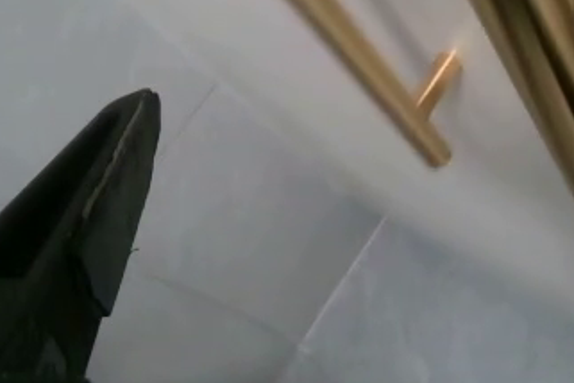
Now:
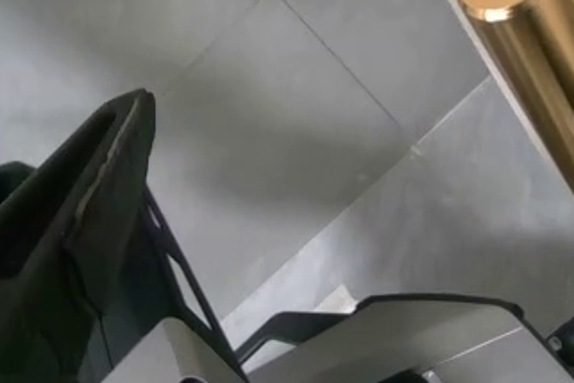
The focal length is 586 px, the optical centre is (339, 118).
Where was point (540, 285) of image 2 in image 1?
out of view
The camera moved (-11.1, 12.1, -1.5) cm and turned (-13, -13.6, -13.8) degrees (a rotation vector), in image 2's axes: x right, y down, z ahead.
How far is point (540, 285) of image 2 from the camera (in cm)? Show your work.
Same point in image 1: out of view, so can't triangulate
Depth by eye ≈ 74.8 cm
